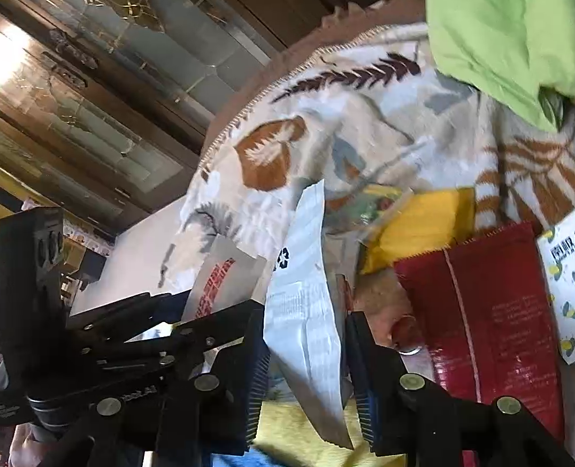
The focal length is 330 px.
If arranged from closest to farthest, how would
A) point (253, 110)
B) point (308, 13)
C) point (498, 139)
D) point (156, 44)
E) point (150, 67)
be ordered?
point (498, 139) < point (253, 110) < point (308, 13) < point (156, 44) < point (150, 67)

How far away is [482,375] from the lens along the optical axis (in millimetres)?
131

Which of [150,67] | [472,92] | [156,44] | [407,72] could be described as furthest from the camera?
[150,67]

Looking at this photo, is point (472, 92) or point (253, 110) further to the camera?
point (253, 110)

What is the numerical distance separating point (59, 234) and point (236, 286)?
0.118 m

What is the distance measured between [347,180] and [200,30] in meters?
0.950

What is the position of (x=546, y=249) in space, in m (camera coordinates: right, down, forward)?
(0.141, 0.009, 0.139)

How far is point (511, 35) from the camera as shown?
0.191m

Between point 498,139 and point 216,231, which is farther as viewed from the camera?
point 216,231

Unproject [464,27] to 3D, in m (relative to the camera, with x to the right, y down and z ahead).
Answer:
(0.155, -0.185, 0.221)

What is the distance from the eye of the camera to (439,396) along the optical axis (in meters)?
0.069

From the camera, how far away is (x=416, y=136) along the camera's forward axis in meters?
0.262

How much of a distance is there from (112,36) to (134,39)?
10.0cm

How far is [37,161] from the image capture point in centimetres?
173.0

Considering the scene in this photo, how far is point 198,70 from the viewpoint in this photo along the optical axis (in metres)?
1.076

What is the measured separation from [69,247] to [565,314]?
2.954 metres

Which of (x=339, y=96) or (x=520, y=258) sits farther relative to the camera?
(x=339, y=96)

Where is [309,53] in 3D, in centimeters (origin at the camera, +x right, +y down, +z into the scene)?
(3.2, -27.7, 45.4)

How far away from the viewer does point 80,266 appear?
2387mm

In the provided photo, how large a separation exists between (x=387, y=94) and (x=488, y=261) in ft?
0.736

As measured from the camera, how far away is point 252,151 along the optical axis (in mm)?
436

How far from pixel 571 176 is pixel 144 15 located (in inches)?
47.45

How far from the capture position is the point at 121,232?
98.18 inches
